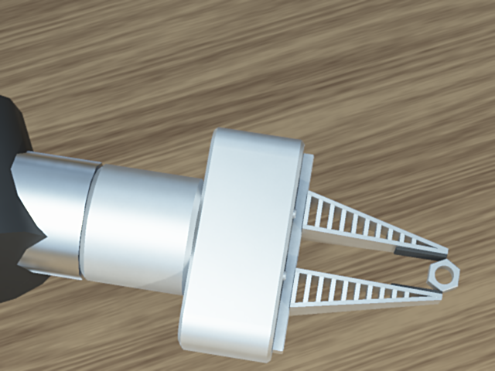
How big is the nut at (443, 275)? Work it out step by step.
Real span ≈ 1.6 cm
Endpoints: (427, 273), (458, 278)
Apparent span = √((458 − 427)² + (278 − 273)²) = 31 px
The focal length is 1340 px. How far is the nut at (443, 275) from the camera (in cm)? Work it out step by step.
Distance = focal length × real span / apparent span = 1340 × 1.6 / 31 = 69.2 cm
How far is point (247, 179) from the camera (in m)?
0.710
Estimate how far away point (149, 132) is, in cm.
113.2
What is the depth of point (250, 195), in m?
0.708
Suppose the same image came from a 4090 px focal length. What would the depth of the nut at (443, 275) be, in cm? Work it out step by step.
Distance = focal length × real span / apparent span = 4090 × 1.6 / 31 = 211.1 cm
